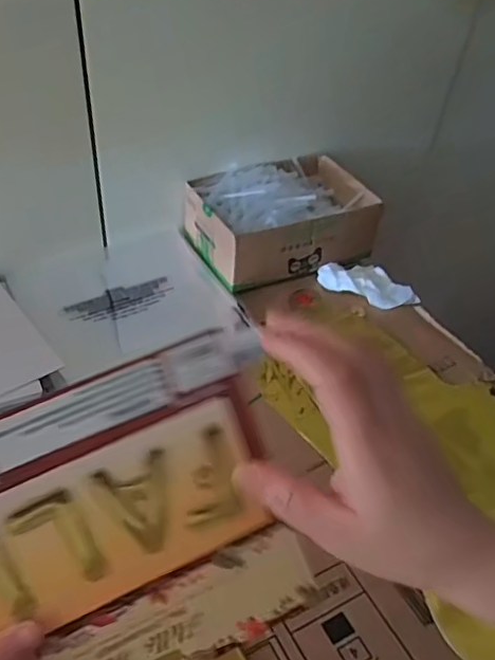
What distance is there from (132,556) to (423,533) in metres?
0.14

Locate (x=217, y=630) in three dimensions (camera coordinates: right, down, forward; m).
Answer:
(-0.016, 0.160, 0.307)

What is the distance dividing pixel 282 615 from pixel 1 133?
60.7 cm

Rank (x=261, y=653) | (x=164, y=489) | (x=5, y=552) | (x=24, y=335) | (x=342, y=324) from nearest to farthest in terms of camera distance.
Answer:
(x=5, y=552) → (x=164, y=489) → (x=261, y=653) → (x=24, y=335) → (x=342, y=324)

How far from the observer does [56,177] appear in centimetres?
71.8

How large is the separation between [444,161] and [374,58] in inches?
21.72

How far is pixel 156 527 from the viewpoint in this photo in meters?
0.30

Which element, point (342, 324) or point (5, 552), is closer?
point (5, 552)

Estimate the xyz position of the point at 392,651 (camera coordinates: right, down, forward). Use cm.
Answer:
(9.8, 21.8, 40.0)

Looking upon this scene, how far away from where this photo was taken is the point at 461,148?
1.24 metres

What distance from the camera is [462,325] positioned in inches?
55.73

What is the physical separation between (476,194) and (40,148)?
3.005 ft

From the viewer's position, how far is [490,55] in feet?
3.73

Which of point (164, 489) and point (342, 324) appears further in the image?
point (342, 324)

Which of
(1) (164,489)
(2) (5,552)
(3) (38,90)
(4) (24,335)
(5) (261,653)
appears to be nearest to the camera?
(2) (5,552)

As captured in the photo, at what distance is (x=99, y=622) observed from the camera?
284mm

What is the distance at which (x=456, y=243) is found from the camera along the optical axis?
4.421ft

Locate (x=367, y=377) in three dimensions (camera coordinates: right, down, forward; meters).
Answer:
(0.051, 0.021, 0.263)

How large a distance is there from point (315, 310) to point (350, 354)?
1.209 feet

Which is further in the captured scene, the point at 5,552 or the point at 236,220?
the point at 236,220

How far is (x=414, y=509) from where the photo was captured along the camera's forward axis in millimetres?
249

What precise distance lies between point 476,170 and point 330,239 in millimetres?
737

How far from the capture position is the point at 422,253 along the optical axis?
137.5 centimetres
